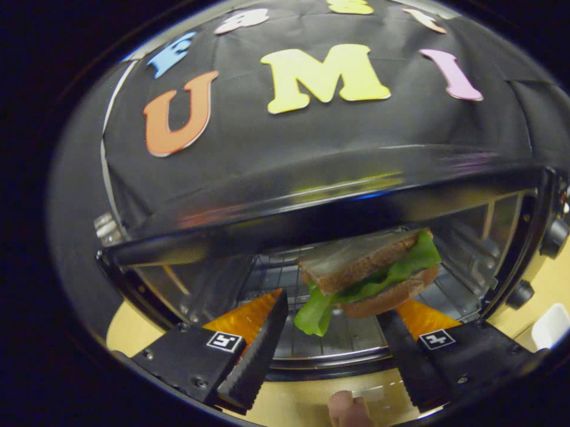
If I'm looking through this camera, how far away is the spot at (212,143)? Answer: Roughly 0.484 m.
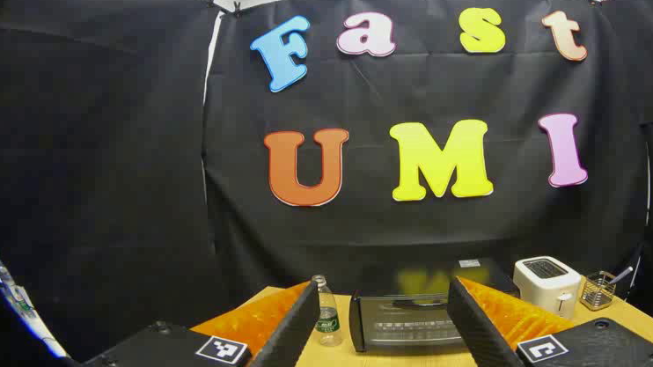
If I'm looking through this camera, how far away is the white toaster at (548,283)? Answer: Roughly 0.415 m.
